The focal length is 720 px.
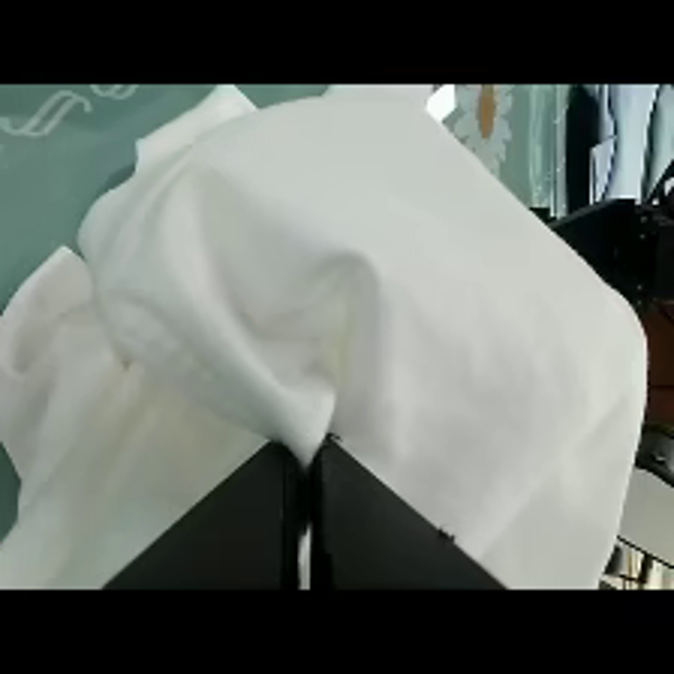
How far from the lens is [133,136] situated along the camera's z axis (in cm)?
23.9

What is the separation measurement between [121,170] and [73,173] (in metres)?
0.019

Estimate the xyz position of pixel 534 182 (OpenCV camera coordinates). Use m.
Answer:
(0.205, -0.155, 0.672)

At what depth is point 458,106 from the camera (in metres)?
0.481

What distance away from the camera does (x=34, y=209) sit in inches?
8.27

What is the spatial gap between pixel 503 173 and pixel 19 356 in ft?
1.564

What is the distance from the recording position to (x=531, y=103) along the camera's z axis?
62.6 centimetres

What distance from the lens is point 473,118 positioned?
1.666ft

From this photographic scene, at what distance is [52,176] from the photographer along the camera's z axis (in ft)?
0.702

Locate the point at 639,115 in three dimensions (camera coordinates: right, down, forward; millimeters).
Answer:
(392, -281, 871)

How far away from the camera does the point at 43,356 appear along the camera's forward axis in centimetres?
20.8

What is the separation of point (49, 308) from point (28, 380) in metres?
0.022

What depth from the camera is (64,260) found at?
21.0cm

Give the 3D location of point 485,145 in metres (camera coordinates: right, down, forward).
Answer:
(0.129, -0.153, 0.542)

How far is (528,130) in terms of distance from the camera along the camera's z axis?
2.077 ft
